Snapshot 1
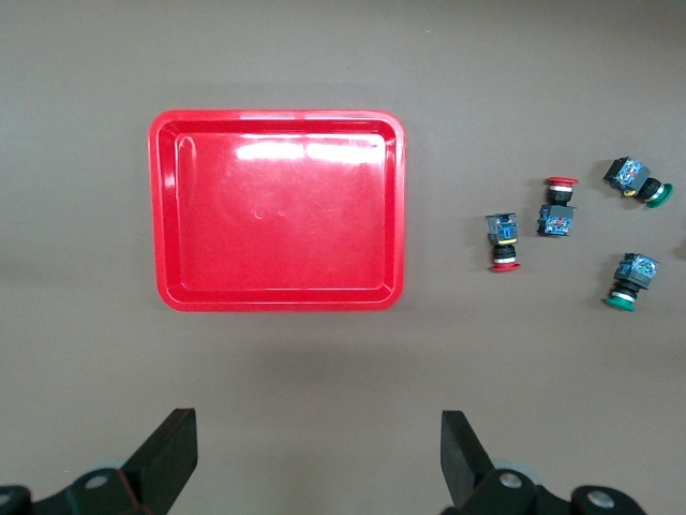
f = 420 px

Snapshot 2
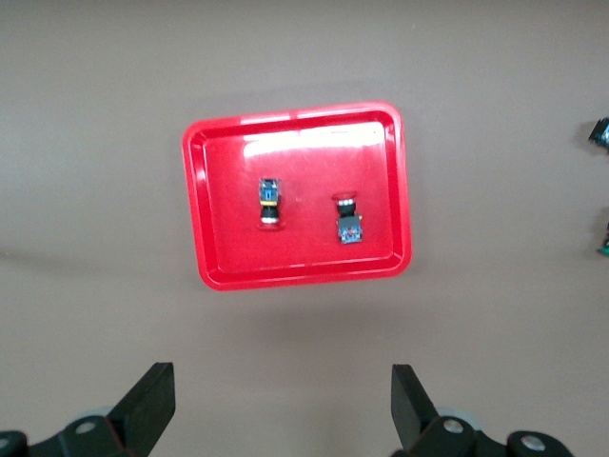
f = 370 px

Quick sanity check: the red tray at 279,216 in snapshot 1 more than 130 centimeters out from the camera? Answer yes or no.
no
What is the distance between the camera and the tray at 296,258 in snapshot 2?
The estimated depth of the tray at 296,258 in snapshot 2 from the camera is 60.1 centimeters.
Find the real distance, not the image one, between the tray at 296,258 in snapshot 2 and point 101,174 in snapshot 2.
distance from the tray at 296,258 in snapshot 2 to point 101,174 in snapshot 2 is roughly 34.6 centimeters
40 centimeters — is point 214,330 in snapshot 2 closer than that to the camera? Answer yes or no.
no
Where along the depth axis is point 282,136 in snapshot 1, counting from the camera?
Point 282,136 in snapshot 1 sits 55.9 centimeters from the camera.
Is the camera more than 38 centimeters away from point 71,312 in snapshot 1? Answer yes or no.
yes
